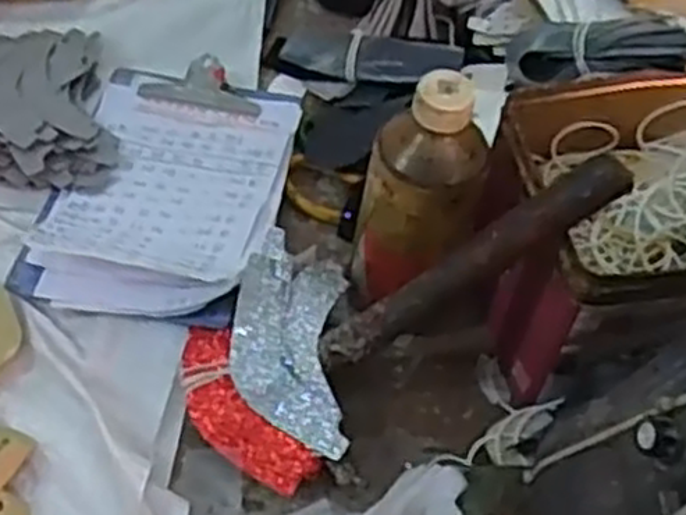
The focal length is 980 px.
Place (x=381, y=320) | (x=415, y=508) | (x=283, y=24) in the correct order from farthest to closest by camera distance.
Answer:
(x=283, y=24) > (x=381, y=320) > (x=415, y=508)

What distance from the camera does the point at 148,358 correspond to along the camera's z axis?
1.977 ft

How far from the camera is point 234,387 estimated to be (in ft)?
1.91

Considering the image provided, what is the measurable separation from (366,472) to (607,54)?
30.4cm

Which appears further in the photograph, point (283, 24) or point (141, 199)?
point (283, 24)

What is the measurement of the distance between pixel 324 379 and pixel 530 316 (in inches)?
4.95

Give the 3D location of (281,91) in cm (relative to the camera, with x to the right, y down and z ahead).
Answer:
(-4.8, -13.0, 76.6)

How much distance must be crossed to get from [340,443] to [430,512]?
0.261 ft

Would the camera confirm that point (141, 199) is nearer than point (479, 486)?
No

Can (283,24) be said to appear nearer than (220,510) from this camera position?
No

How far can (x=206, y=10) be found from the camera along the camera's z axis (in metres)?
0.79

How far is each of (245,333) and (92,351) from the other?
100 mm

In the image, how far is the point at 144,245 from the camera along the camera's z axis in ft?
2.07

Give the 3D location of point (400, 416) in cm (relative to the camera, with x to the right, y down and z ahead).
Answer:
(3.6, 9.9, 61.1)

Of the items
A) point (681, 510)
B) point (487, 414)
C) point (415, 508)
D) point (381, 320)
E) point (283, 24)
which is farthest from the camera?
point (283, 24)

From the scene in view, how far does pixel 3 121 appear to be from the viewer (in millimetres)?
672

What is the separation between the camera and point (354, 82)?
0.74 m

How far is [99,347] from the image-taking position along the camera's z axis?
60.9 cm

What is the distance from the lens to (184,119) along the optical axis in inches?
28.44

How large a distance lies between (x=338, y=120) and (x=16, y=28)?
0.27m

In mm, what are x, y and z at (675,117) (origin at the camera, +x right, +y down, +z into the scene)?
(212, -89, 632)

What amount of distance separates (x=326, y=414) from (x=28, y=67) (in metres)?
0.36

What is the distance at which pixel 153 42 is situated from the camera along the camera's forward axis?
76.9 cm
